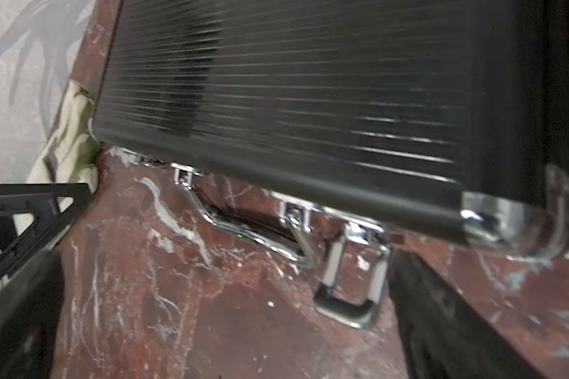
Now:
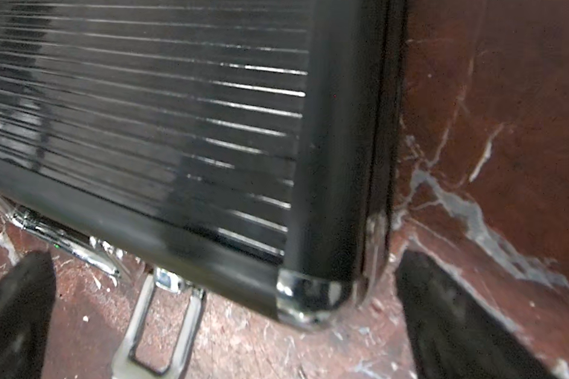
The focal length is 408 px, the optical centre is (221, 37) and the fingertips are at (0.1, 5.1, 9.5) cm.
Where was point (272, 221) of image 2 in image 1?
[451, 159]
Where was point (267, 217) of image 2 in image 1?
[445, 156]
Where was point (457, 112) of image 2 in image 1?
out of view
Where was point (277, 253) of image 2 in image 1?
[459, 184]
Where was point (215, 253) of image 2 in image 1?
[400, 193]
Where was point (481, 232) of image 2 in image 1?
out of view
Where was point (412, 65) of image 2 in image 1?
out of view
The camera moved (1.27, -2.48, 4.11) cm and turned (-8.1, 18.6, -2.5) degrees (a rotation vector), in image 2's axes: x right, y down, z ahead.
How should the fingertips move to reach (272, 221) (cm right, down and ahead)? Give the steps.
Same point in image 1: (451, 159)
Lens distortion: small
Without the rotation = (451, 159) rotated by (8.1, -18.6, 2.5) degrees = (291, 94)
Shift in y = 94 − 221 = -127 px
Pixels from centre = 94 − 37 = 57 px
Depth = (focal length × move down − pixels from centre × move ahead) / shift = (408 × (-2.48) − 57 × 4.11) / (-127) = (-1011.84 − 234.27) / (-127) = -1246.11 / (-127) = 9.8 cm
Right of the camera ≈ 1.2 cm
Down from the camera ≈ 4.1 cm
From the fingertips = (right, down, depth) − fingertips = (1.2, 4.1, 9.8) − (0.1, 5.1, 9.5) = (1.1, -1.0, 0.3) cm
Between the fingers? maybe
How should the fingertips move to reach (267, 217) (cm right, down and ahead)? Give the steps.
Same point in image 1: (445, 156)
Lens distortion: small
Without the rotation = (445, 156) rotated by (8.1, -18.6, 2.5) degrees = (287, 92)
Shift in y = 92 − 217 = -125 px
Pixels from centre = 92 − 37 = 55 px
Depth = (focal length × move down − pixels from centre × move ahead) / shift = (408 × (-2.48) − 55 × 4.11) / (-125) = (-1011.84 − 226.05) / (-125) = -1237.89 / (-125) = 9.9 cm
Right of the camera ≈ 1.1 cm
Down from the camera ≈ 4.1 cm
From the fingertips = (right, down, depth) − fingertips = (1.1, 4.1, 9.9) − (0.1, 5.1, 9.5) = (1.0, -1.0, 0.4) cm
Between the fingers? maybe
